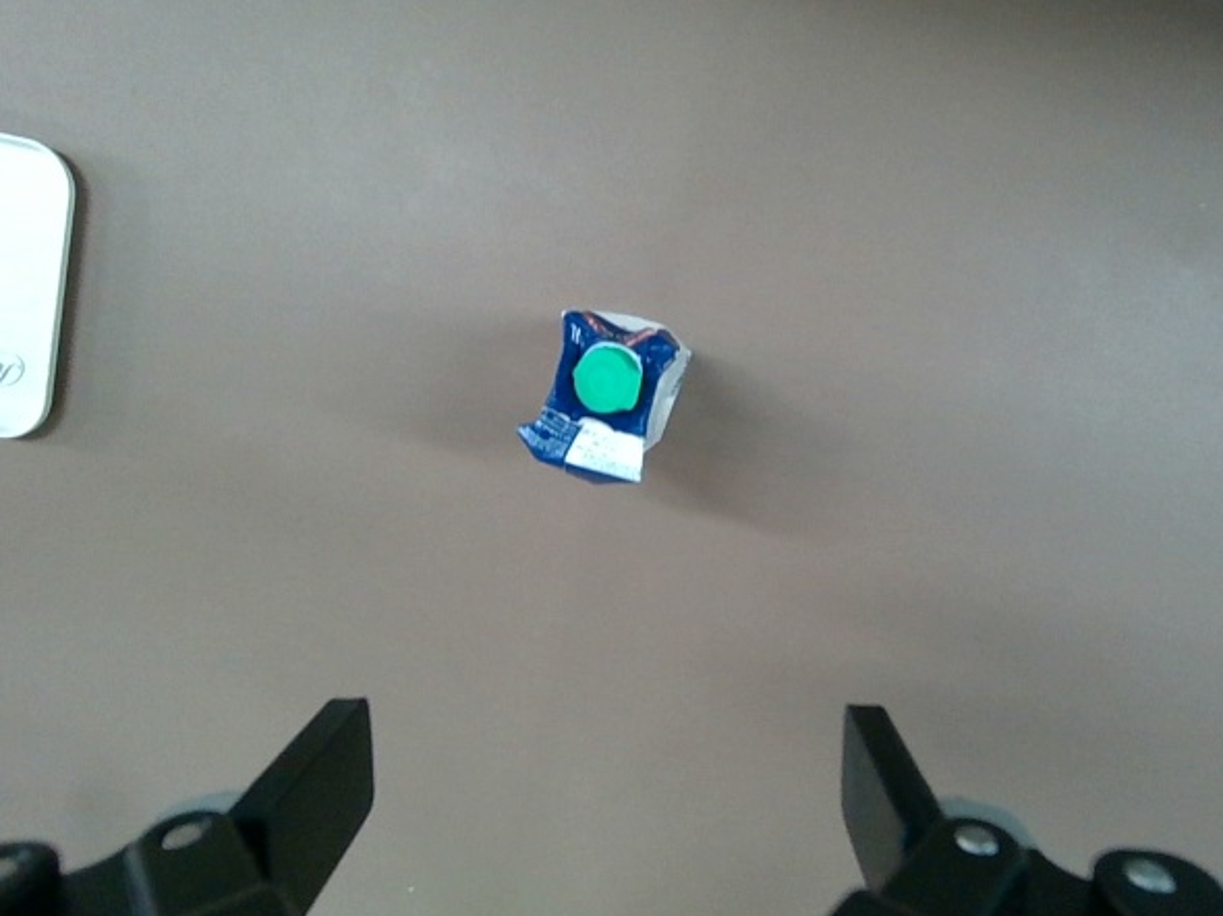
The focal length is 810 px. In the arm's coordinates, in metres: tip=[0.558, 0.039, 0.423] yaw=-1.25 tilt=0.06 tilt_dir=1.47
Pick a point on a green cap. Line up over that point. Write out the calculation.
Green cap: pixel (610, 376)
Where the gripper would land: (682, 461)
Error right in the image: about -0.027 m
Error up in the image: about 0.067 m
Image right, in the arm's axes = (cos(yaw), sin(yaw)) = (cos(-1.25), sin(-1.25)) = (0.315, -0.949)
Image up, in the arm's axes = (-sin(yaw), cos(yaw)) = (0.949, 0.315)
Move = error right * image right + error up * image up = -0.027 * (0.315, -0.949) + 0.067 * (0.949, 0.315) = (0.055, 0.047) m
Goal = tip + move = (0.558, 0.039) + (0.055, 0.047) = (0.613, 0.086) m
Length of the move = sqrt(0.055^2 + 0.047^2) = 0.072 m
Lined up before moving (within 0.02 m)? 0.072 >= 0.02, so no
